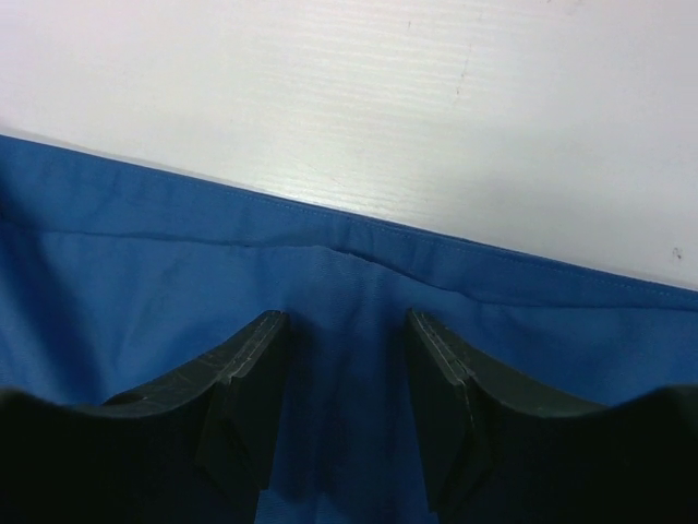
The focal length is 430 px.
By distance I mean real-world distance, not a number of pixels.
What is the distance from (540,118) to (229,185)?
4.95 inches

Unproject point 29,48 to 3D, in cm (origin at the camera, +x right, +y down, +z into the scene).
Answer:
(-15.0, -10.1, 20.2)

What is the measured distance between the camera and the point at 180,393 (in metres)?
0.07

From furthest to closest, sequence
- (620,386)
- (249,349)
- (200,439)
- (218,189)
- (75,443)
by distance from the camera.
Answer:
(218,189) → (620,386) → (249,349) → (200,439) → (75,443)

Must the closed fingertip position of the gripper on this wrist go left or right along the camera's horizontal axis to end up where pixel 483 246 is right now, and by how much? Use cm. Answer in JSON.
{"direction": "right", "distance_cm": 5.4}

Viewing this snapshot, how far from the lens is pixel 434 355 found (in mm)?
100

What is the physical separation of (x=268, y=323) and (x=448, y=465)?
0.06 meters

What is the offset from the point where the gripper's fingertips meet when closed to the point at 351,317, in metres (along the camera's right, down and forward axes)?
(0.005, 0.002, 0.009)

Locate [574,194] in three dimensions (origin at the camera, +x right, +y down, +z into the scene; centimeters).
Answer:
(8.3, -2.4, 15.6)

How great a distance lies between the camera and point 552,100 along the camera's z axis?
157mm

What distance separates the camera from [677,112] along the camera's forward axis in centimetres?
14.9

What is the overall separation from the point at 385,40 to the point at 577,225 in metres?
0.10

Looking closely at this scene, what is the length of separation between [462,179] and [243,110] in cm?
9.5

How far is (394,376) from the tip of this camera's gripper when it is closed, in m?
0.03

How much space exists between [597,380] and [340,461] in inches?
3.71

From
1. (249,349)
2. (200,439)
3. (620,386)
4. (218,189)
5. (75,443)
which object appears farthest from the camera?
(218,189)

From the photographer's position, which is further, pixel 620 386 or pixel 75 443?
pixel 620 386

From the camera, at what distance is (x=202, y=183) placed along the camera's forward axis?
0.18 m

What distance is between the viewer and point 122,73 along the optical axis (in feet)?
0.63

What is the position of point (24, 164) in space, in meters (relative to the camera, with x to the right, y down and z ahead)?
(-0.149, -0.044, 0.196)

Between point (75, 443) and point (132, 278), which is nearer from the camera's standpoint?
point (75, 443)

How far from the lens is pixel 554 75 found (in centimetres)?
15.7

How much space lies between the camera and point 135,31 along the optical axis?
191 millimetres

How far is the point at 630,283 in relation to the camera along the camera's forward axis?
5.84 inches

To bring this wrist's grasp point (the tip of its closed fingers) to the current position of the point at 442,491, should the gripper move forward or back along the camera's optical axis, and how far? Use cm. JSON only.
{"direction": "back", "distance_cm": 5.7}

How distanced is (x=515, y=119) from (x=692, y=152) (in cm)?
6.0

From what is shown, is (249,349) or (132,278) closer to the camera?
(249,349)
